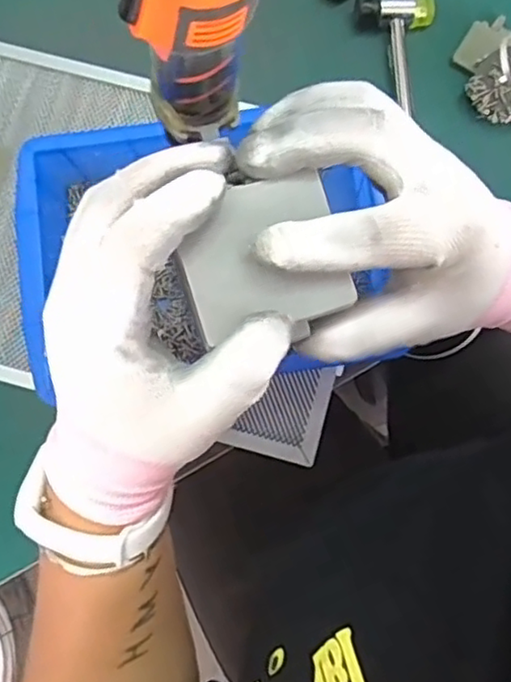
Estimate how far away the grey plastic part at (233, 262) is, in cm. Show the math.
Endpoints: (246, 182), (296, 339)
Actual span ≈ 6.2 cm
Apparent span = √((296 - 246)² + (339 - 182)²) = 165 px
Focal length ≈ 650 px
Depth = focal length × actual span / apparent span = 650 × 6.2 / 165 = 24.4 cm
